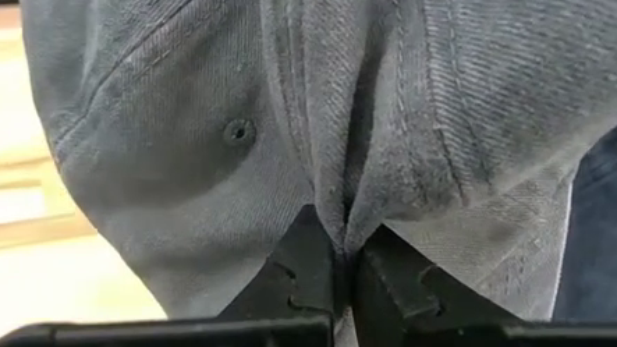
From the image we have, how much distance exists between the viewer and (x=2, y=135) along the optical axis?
1.246 feet

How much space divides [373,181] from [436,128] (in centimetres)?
1.5

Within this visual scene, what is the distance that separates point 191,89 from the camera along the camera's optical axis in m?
0.113

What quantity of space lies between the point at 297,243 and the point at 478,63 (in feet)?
0.152

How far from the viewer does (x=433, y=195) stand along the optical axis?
85mm

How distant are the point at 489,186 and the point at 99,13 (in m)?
0.101

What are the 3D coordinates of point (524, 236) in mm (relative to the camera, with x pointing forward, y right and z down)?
(112, 53, 15)

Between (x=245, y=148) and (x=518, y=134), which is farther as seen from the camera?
(x=245, y=148)

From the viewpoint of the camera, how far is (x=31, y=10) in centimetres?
12.1

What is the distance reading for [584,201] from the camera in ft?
0.730

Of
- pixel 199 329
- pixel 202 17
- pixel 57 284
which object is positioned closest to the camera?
pixel 199 329

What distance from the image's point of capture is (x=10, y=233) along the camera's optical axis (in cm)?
37.6

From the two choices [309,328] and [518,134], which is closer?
[309,328]

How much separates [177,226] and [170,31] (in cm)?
5.5

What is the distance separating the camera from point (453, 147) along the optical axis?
0.267 ft

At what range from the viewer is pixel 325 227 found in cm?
9.1

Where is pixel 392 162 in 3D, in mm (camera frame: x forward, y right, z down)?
(83, 15, -2)

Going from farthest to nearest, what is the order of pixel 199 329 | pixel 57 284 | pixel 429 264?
pixel 57 284 > pixel 429 264 > pixel 199 329

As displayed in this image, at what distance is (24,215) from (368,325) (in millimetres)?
390

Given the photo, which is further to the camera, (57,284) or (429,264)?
(57,284)

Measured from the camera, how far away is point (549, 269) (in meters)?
0.126

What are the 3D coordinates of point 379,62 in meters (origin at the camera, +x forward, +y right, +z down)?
(0.087, 0.014, -0.022)

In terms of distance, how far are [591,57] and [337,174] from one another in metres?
0.050
